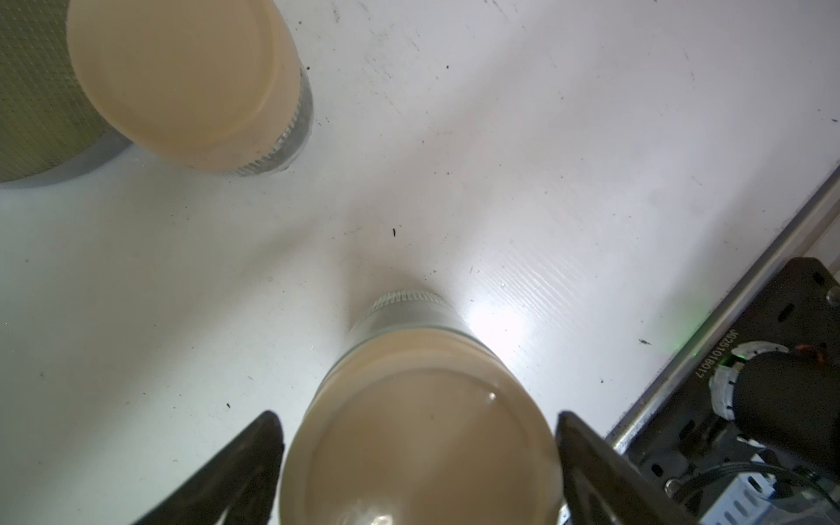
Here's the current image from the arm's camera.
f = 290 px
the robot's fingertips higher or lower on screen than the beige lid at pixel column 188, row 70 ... Lower.
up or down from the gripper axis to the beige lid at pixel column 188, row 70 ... Up.
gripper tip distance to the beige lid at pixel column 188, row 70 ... 15.4 centimetres.
